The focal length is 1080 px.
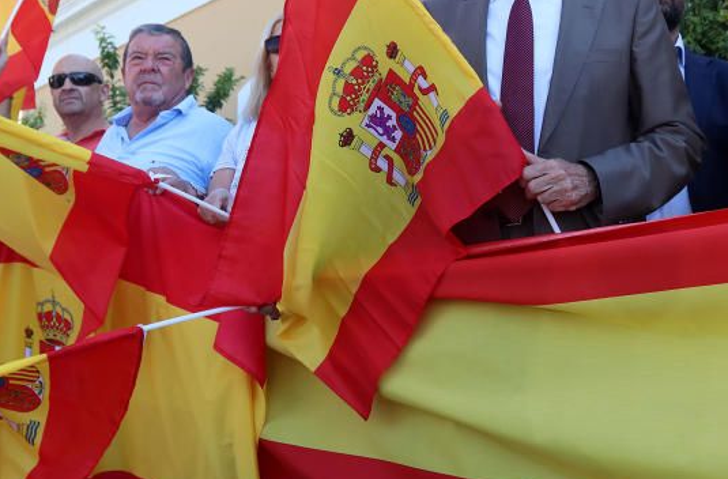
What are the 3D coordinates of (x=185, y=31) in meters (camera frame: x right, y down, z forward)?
(-2.39, -2.81, 14.69)

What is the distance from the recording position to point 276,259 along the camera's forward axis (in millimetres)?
2550

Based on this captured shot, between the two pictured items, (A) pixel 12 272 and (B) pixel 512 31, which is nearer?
(B) pixel 512 31

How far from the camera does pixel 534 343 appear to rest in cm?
234

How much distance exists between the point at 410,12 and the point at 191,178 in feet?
6.29

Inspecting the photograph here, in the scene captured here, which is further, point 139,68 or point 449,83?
point 139,68

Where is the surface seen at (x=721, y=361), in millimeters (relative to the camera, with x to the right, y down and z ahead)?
(681, 234, 2012)

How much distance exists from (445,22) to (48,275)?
61.9 inches

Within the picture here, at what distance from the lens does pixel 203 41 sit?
1433 cm

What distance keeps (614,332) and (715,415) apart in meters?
0.28

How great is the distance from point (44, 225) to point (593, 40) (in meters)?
1.78

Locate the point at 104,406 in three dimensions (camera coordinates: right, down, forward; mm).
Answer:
(-675, 433, 2956)

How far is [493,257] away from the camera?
7.98 feet

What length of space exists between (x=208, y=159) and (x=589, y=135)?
2.05 m

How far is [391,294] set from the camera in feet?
8.27

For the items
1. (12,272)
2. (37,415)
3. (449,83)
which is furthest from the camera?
(12,272)

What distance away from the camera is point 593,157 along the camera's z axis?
252 centimetres

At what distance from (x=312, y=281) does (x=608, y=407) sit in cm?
72

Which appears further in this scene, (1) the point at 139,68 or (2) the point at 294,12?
(1) the point at 139,68

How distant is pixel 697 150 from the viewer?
2.61m

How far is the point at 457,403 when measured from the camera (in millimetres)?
2421

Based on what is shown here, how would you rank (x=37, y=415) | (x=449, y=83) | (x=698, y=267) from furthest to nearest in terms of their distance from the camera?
1. (x=37, y=415)
2. (x=449, y=83)
3. (x=698, y=267)

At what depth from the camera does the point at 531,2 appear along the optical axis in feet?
9.17
